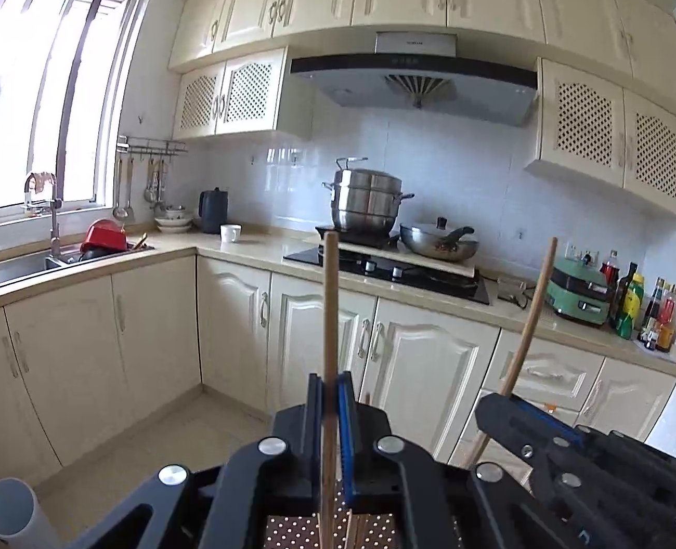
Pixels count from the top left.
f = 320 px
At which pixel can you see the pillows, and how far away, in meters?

No pillows visible.

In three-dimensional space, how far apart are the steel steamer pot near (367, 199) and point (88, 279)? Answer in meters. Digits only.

1.05

